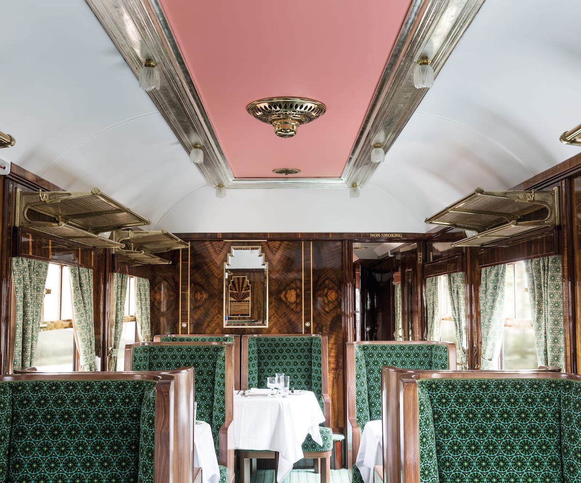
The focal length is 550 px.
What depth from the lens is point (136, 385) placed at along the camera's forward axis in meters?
2.59

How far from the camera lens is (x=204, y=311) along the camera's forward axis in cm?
743

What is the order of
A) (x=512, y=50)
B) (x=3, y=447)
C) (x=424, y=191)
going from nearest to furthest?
1. (x=3, y=447)
2. (x=512, y=50)
3. (x=424, y=191)

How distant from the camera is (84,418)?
2.56 meters

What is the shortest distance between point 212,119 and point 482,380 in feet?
9.58

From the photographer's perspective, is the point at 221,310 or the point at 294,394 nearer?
the point at 294,394

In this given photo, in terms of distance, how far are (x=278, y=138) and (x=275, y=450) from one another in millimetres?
2796

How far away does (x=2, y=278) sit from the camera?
377cm

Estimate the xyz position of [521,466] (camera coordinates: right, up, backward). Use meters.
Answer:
(1.08, -1.05, -2.59)

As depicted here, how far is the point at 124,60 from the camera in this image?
3.30 metres

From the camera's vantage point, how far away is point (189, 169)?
6430mm

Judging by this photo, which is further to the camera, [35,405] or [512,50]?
[512,50]

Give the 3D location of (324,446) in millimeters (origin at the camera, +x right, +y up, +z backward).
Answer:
(323, -1969, -5305)

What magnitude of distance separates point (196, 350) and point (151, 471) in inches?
99.6

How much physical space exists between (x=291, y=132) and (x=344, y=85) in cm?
62

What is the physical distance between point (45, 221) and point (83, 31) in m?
1.78

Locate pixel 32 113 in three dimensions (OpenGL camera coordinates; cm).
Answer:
(-169, 84, -362)

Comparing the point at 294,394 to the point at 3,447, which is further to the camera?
the point at 294,394

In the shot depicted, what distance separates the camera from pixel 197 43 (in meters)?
3.06

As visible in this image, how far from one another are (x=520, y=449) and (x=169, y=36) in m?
2.72

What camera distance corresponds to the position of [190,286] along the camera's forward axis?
7.45m

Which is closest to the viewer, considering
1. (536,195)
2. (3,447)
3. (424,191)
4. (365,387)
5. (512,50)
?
(3,447)

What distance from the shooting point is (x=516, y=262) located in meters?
4.62
